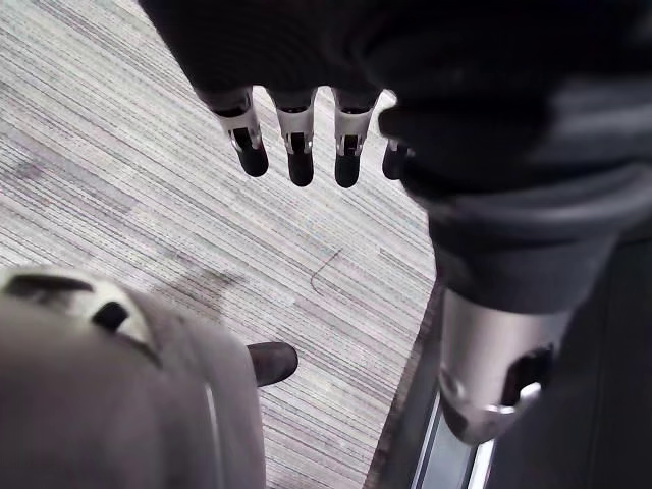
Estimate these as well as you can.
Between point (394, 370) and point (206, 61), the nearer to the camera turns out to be point (206, 61).
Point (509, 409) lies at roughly 92mm from the camera.
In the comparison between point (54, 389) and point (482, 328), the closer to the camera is point (482, 328).
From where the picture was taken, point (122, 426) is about 132mm away.
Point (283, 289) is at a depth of 565mm.
